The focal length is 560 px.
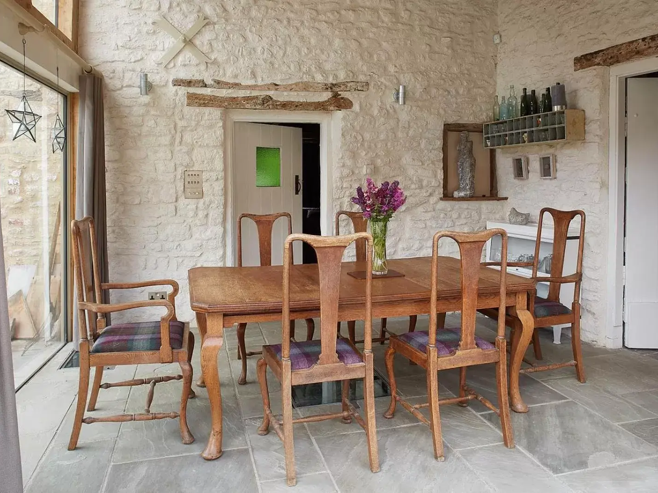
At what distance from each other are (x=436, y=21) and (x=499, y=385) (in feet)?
13.5

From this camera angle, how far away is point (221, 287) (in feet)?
9.74

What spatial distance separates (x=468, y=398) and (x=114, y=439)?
6.00 ft

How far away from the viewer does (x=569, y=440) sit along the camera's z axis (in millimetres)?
2808

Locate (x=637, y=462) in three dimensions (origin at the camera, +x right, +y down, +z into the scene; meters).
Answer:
(1.43, 1.00, 2.59)

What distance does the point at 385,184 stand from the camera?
3086 mm

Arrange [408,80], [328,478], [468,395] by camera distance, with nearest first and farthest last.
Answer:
1. [328,478]
2. [468,395]
3. [408,80]

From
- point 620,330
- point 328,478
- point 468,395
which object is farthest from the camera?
point 620,330

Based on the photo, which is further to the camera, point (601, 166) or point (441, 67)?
point (441, 67)

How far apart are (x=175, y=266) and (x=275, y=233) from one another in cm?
109

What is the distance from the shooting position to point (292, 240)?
224 centimetres

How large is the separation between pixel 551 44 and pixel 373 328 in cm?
299

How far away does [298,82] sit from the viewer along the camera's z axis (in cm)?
530

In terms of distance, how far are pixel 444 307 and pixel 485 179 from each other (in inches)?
133

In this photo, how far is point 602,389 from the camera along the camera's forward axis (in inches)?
139

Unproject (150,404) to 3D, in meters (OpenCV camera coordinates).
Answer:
(-1.01, 0.90, 3.22)

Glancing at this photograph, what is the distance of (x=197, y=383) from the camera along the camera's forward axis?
12.0 feet

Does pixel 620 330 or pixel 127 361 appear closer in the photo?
pixel 127 361

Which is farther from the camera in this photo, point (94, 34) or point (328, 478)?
point (94, 34)

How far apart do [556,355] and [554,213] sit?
1.16m

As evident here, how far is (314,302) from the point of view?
2.62 m

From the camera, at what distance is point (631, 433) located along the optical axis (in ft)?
9.49

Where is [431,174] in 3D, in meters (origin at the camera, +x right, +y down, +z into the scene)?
(1.05, -0.74, 5.75)
